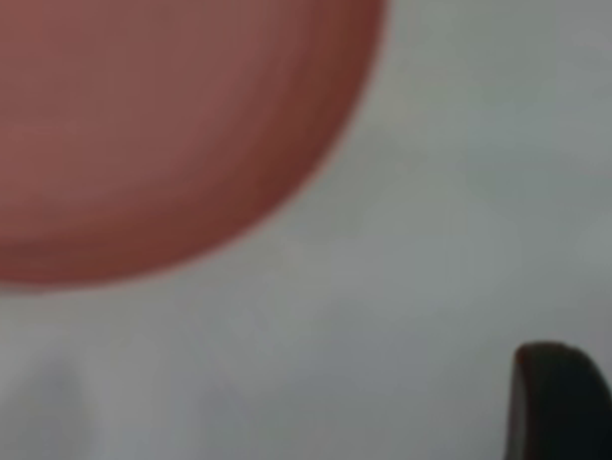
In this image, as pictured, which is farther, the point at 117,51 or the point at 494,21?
the point at 494,21

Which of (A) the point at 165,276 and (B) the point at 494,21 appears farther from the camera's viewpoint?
(B) the point at 494,21

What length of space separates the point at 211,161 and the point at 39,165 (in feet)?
0.148

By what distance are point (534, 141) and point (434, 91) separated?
0.128 feet

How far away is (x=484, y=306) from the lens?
36.1 centimetres

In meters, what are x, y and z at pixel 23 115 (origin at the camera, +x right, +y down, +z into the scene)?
(-0.069, -0.028, 0.300)

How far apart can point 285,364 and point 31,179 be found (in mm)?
83

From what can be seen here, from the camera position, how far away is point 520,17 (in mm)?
381

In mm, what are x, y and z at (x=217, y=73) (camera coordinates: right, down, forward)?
(-24, -42, 326)

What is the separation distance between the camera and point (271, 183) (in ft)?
1.058

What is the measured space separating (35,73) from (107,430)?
0.089 m

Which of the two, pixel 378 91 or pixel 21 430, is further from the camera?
pixel 378 91

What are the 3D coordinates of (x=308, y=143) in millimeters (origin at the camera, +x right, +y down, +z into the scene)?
(1, -23, 327)

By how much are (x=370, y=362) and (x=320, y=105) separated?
0.072 m

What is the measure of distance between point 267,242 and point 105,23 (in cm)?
7.2

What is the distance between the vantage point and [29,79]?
0.989 ft

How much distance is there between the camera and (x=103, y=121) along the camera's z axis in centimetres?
30.9

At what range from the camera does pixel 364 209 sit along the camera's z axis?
1.131 ft

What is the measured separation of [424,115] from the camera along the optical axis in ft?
1.177

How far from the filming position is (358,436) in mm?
335

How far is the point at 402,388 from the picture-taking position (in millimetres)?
344
